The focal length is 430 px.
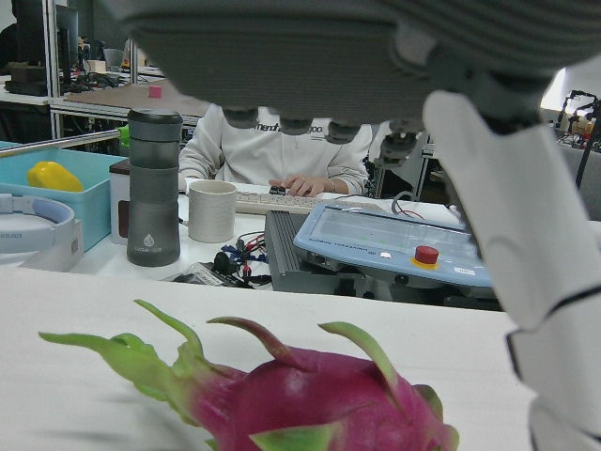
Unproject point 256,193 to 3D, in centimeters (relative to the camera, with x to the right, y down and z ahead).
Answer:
(-10.7, -7.3, 103.4)

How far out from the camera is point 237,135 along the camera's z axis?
54.16 inches

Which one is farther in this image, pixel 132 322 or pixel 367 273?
pixel 367 273

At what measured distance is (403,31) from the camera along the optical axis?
78 millimetres

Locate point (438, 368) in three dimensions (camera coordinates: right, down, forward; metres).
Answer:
(0.121, 0.129, 0.385)

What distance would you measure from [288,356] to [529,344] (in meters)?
0.161

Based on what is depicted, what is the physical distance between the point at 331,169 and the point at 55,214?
36.35 inches

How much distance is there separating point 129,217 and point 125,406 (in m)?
0.401

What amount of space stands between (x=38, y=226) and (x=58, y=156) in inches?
15.00

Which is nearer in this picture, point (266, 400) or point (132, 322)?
point (266, 400)

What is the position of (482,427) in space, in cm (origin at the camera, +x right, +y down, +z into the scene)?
(13.6, 15.4, 32.7)

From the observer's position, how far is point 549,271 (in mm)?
72

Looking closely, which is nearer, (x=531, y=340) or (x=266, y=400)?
(x=531, y=340)

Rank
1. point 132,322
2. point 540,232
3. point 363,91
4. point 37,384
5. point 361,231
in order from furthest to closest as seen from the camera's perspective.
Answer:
point 361,231, point 132,322, point 37,384, point 363,91, point 540,232

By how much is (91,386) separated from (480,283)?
17.10 inches

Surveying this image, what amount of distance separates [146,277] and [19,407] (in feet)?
1.148

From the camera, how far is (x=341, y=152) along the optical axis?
1.398 metres

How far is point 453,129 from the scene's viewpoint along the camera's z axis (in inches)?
3.18

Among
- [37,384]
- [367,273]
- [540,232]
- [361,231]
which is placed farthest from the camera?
[361,231]

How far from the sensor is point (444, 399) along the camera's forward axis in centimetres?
35.0

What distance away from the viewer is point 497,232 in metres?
0.078

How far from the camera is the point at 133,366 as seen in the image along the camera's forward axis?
0.232 m

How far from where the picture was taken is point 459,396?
1.165 ft
